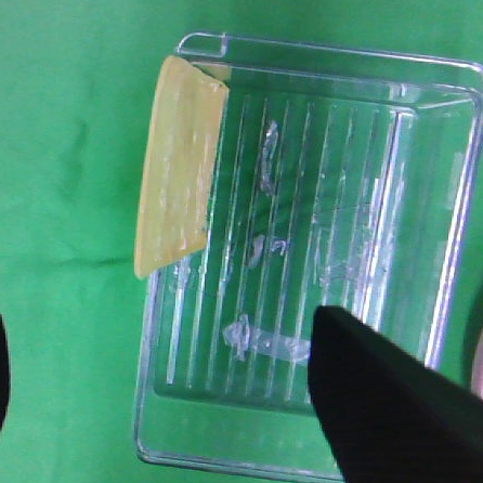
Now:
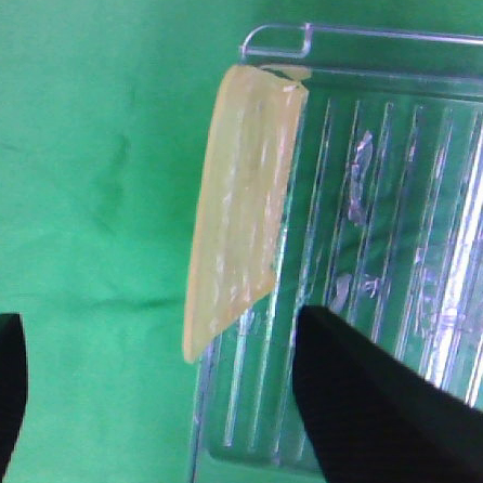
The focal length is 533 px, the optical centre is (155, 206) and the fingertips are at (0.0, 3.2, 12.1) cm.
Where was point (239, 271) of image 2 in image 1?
[177, 224]
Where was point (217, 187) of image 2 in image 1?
[159, 149]
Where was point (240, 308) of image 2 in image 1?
[179, 254]
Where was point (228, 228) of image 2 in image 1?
[168, 185]
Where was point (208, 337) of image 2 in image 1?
[153, 267]
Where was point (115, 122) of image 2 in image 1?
[76, 111]
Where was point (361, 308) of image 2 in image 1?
[273, 262]
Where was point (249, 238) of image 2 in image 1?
[185, 200]
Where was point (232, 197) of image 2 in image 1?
[171, 161]
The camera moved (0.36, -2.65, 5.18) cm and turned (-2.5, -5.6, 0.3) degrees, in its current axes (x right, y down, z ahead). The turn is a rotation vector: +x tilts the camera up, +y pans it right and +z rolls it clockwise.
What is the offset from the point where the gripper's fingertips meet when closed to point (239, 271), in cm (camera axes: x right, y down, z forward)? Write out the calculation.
Same point in image 1: (177, 224)
Lens distortion: small
Corrected for the turn = (177, 224) rotated by (2.5, 5.6, -0.3) degrees = (230, 201)
Shift in y = 201 − 271 = -70 px
Pixels from centre = 201 − 206 = -5 px
Depth = (focal length × move down − pixels from centre × move ahead) / shift = (533 × (-2.65) − (-5) × 5.18) / (-70) = (-1412.45 − (-25.9)) / (-70) = -1386.55 / (-70) = 19.8 cm
Right of the camera = (x − centre x) × depth / focal length = (239 − 155) × 19.8 / 533 = 3.1 cm
Down from the camera = (y − centre y) × depth / focal length = (271 − 206) × 19.8 / 533 = 2.4 cm
Offset = (right, down, depth) − fingertips = (3.1, 2.4, 19.8) − (0.0, 3.2, 12.1) = (3.1, -0.8, 7.7) cm
Between the fingers? no
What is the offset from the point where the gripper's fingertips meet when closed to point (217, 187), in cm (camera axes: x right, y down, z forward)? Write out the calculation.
Same point in image 1: (159, 149)
Lens distortion: small
Corrected for the turn = (159, 149) rotated by (2.5, 5.6, -0.3) degrees = (211, 125)
Shift in y = 125 − 187 = -62 px
Pixels from centre = 125 − 206 = -81 px
Depth = (focal length × move down − pixels from centre × move ahead) / shift = (533 × (-2.65) − (-81) × 5.18) / (-62) = (-1412.45 − (-419.58)) / (-62) = -992.87 / (-62) = 16.0 cm
Right of the camera = (x − centre x) × depth / focal length = (217 − 155) × 16.0 / 533 = 1.9 cm
Down from the camera = (y − centre y) × depth / focal length = (187 − 206) × 16.0 / 533 = -0.6 cm
Offset = (right, down, depth) − fingertips = (1.9, -0.6, 16.0) − (0.0, 3.2, 12.1) = (1.9, -3.8, 3.9) cm
Between the fingers? no
